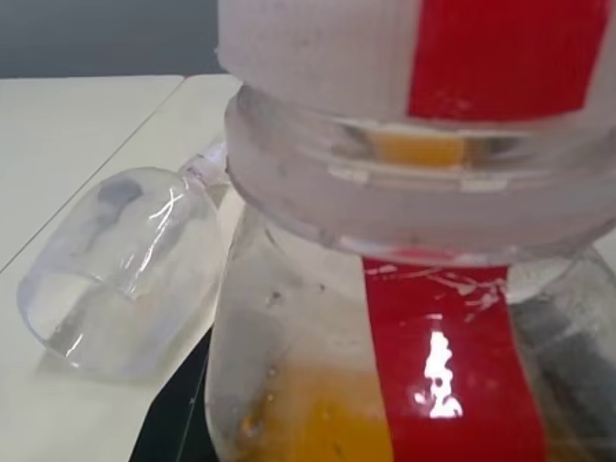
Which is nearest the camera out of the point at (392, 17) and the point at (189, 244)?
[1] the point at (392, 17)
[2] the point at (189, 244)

1

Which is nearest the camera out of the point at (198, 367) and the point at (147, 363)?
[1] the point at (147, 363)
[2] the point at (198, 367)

2

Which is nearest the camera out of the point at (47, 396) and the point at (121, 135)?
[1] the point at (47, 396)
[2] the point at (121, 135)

1

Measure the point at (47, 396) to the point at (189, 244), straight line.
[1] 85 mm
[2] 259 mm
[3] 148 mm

1

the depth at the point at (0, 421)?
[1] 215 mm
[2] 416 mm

1

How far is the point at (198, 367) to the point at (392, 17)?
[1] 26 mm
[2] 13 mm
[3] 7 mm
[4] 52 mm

4

